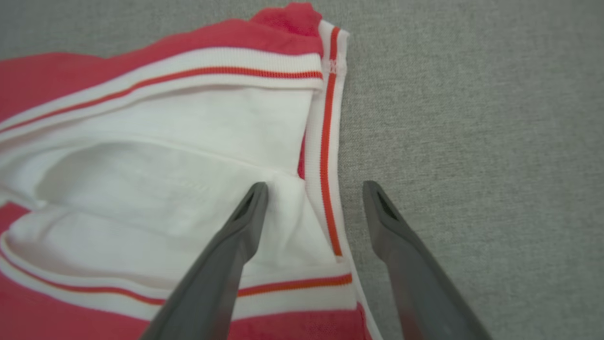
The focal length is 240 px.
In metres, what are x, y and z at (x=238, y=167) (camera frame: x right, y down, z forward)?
(-0.028, -0.001, 0.108)

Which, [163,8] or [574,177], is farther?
[163,8]

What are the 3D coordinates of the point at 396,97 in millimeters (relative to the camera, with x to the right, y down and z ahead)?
(46, -35, 114)

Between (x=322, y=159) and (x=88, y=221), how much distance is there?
0.115 meters

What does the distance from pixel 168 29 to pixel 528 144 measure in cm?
19.1

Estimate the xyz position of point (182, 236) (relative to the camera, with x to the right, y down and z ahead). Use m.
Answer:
(-0.055, 0.031, 0.110)

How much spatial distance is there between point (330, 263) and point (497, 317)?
78 millimetres

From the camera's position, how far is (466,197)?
0.348 feet

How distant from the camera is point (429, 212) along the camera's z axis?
10.6cm

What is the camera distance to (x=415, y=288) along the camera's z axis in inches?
2.41

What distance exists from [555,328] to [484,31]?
0.145m

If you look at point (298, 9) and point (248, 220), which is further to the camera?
point (298, 9)

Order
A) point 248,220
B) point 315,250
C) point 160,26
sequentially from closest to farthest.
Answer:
point 248,220, point 315,250, point 160,26

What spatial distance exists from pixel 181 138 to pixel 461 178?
0.422ft

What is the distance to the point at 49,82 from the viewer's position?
114mm

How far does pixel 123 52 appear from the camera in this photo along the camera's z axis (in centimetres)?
12.7

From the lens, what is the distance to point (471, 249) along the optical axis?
0.340ft

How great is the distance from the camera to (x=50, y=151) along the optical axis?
0.107 meters

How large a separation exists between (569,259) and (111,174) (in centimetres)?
21.3

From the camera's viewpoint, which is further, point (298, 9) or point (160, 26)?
point (160, 26)

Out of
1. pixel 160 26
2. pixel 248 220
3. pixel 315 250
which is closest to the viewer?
pixel 248 220

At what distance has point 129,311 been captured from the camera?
105 millimetres

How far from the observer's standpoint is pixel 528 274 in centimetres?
10.1
